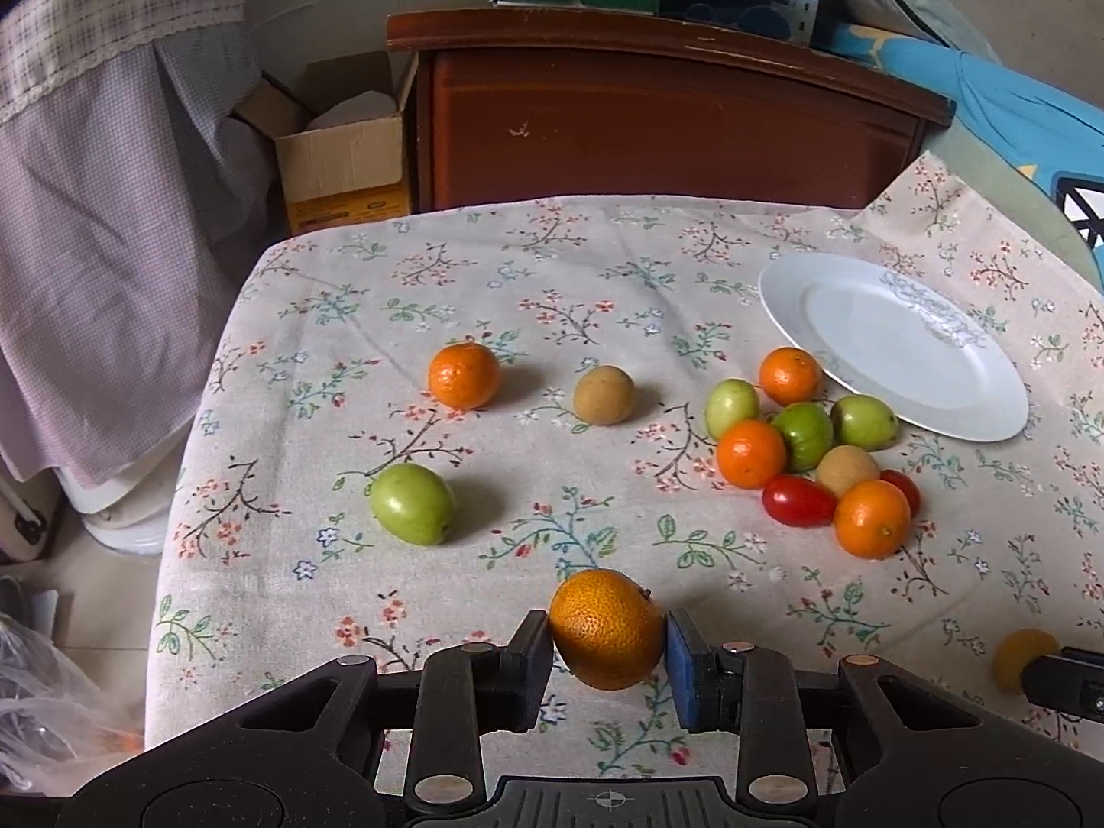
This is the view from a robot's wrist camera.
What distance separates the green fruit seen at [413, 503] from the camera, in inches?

7.6 inches

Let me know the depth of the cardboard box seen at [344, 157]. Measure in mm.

428 millimetres

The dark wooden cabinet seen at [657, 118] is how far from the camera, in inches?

14.8 inches

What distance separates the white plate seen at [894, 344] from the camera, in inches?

13.5 inches

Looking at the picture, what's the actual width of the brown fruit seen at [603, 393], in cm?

2.7 centimetres

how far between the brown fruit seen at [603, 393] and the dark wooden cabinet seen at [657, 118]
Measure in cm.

27.9 centimetres

